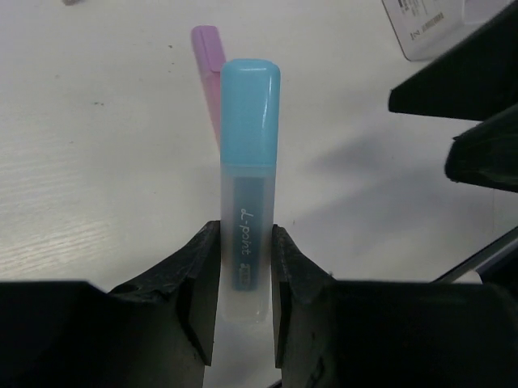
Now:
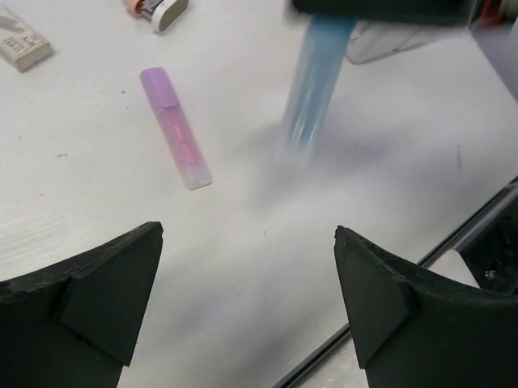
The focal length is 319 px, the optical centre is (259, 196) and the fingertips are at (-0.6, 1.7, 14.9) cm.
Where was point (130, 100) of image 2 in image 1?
[177, 56]
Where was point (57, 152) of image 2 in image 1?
[94, 99]
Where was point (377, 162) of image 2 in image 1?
[416, 170]
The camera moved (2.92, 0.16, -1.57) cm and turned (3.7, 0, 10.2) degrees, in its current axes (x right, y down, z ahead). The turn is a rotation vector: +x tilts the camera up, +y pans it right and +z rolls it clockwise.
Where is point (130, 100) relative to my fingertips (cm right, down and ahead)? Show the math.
In image 1: (177, 56)
Lens distortion: small
Corrected for the turn = (177, 56) rotated by (-3.7, 0, -10.2) degrees = (158, 96)
Shift in x = 158 - 130 = 28 px
Pixels from centre = 158 - 259 = -101 px
Depth = (focal length × move right - pixels from centre × move ahead) / shift = (319 × 2.92 - (-101) × (-1.57)) / 28 = (931.48 - 158.57) / 28 = 772.91 / 28 = 27.6 cm
Right of the camera = (x - centre x) × depth / focal length = (130 - 259) × 27.6 / 319 = -11.2 cm
Down from the camera = (y - centre y) × depth / focal length = (100 - 196) × 27.6 / 319 = -8.3 cm
Offset = (right, down, depth) - fingertips = (-11.2, -8.3, 27.6) - (-0.6, 1.7, 14.9) = (-10.6, -10.0, 12.7) cm
Between the fingers? no
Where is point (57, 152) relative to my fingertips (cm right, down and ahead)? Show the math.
In image 1: (94, 99)
Lens distortion: small
Corrected for the turn = (94, 99) rotated by (-3.7, 0, -10.2) degrees = (84, 151)
Shift in x = 84 - 57 = 27 px
Pixels from centre = 84 - 259 = -175 px
Depth = (focal length × move right - pixels from centre × move ahead) / shift = (319 × 2.92 - (-175) × (-1.57)) / 27 = (931.48 - 274.75) / 27 = 656.73 / 27 = 24.3 cm
Right of the camera = (x - centre x) × depth / focal length = (57 - 259) × 24.3 / 319 = -15.4 cm
Down from the camera = (y - centre y) × depth / focal length = (152 - 196) × 24.3 / 319 = -3.4 cm
Offset = (right, down, depth) - fingertips = (-15.4, -3.4, 24.3) - (-0.6, 1.7, 14.9) = (-14.8, -5.1, 9.4) cm
Between the fingers? no
